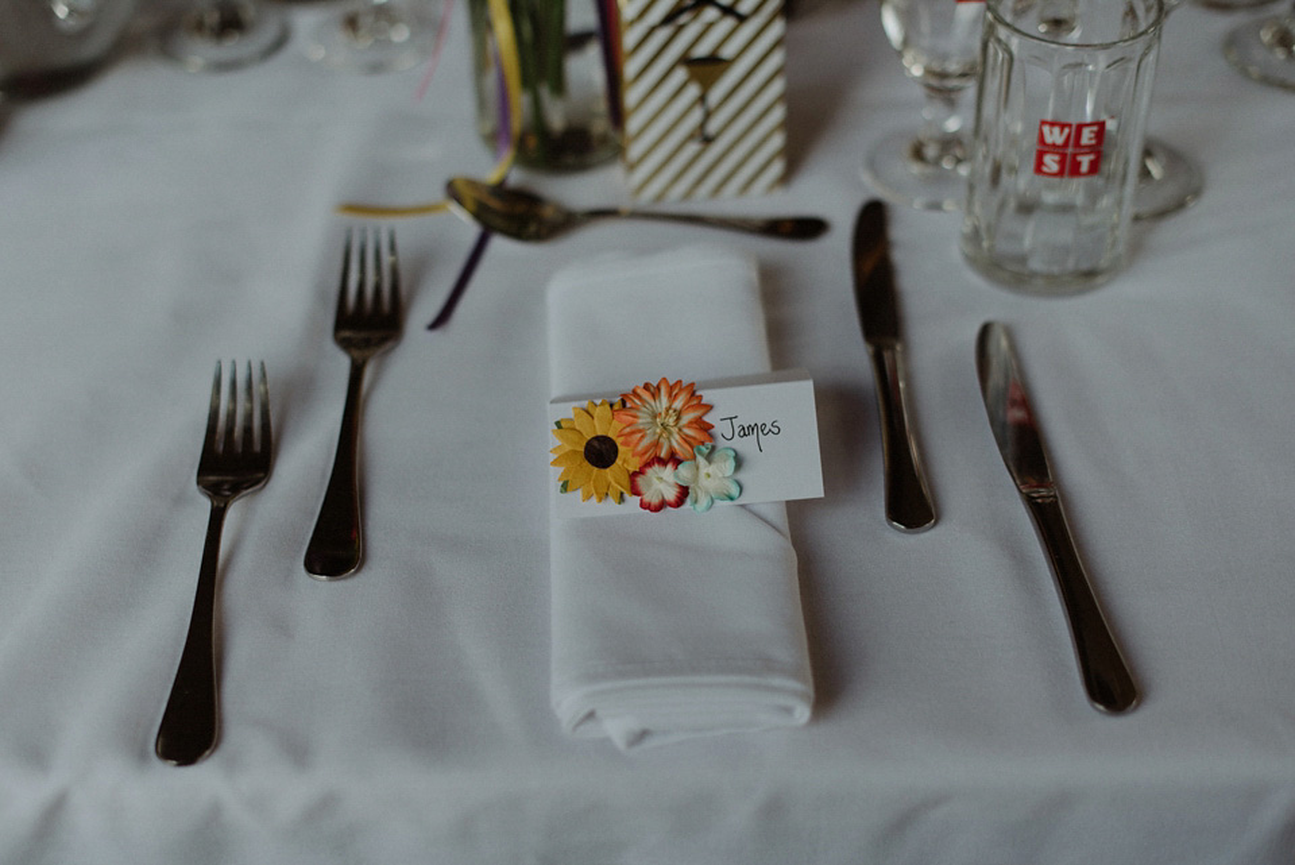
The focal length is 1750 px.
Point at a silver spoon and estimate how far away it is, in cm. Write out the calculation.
Location: (561, 220)
Edges: (451, 199), (823, 231)
Span in the image = sqrt((823 - 451)^2 + (231 - 199)^2) = 373 px
Actual span ≈ 19.2 cm
Distance = focal length * actual span / span in the image = 1750 * 19.2 / 373 = 90.1 cm
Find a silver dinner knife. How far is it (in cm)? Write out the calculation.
Location: (1051, 518)
Edges: (981, 327), (1118, 710)
Span in the image = sqrt((1118 - 981)^2 + (710 - 327)^2) = 407 px
Actual span ≈ 16.7 cm
Distance = focal length * actual span / span in the image = 1750 * 16.7 / 407 = 71.8 cm
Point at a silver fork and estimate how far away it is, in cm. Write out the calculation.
Location: (223, 486)
Edges: (182, 765), (247, 365)
Span in the image = sqrt((247 - 182)^2 + (765 - 365)^2) = 405 px
Actual span ≈ 16.6 cm
Distance = focal length * actual span / span in the image = 1750 * 16.6 / 405 = 71.7 cm
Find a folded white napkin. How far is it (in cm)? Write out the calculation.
Location: (669, 567)
Edges: (649, 255), (681, 737)
Span in the image = sqrt((681 - 649)^2 + (737 - 255)^2) = 483 px
Actual span ≈ 18.7 cm
Distance = focal length * actual span / span in the image = 1750 * 18.7 / 483 = 67.8 cm
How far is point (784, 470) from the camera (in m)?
0.692
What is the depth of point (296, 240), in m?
0.899
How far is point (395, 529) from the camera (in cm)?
73.2
